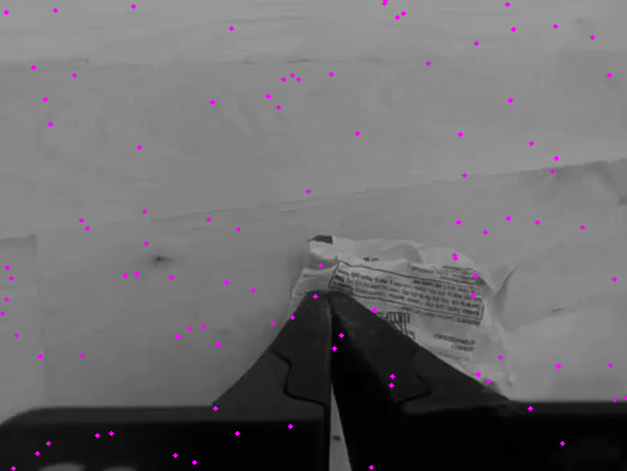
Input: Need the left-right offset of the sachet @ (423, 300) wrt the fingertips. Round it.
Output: 3 cm right.
